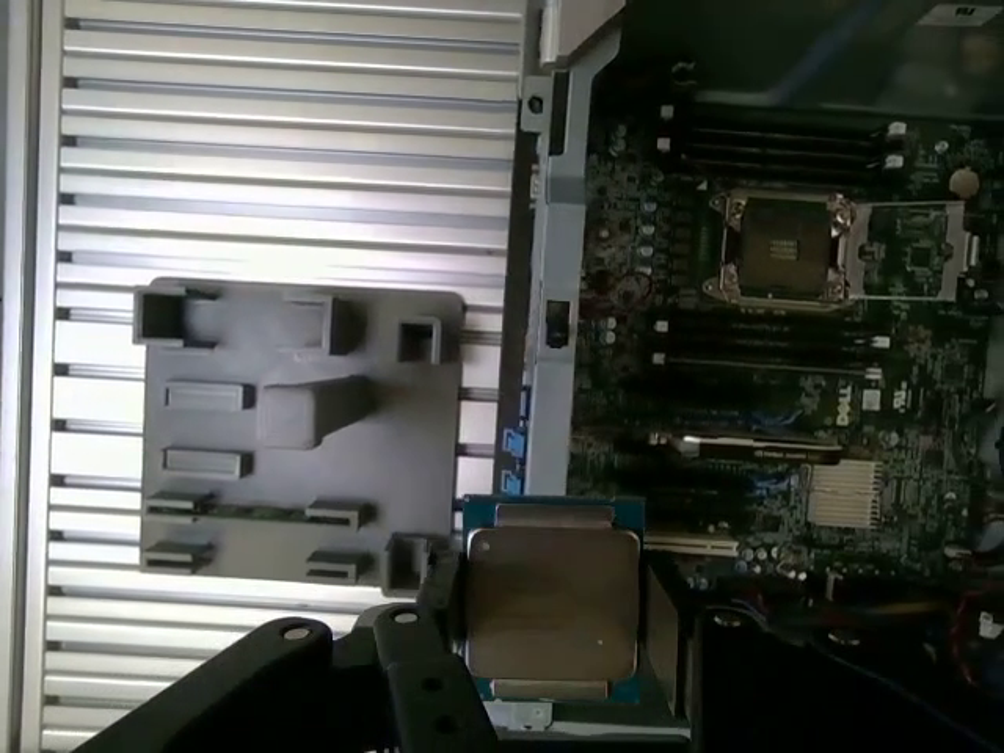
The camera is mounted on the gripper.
If the cpu were picked up and set down at the grey fixture plate near (300,440), which way would it have moved across the image: left or right?
Left

Does the grey fixture plate near (300,440) need to move down or up in the image so that it reaches the cpu?
Down

would the grey fixture plate near (300,440) travel farther from the camera or closer to it on its way to the cpu?
Closer

Check this for me: is the grey fixture plate near (300,440) wider than 3 inches?
Yes

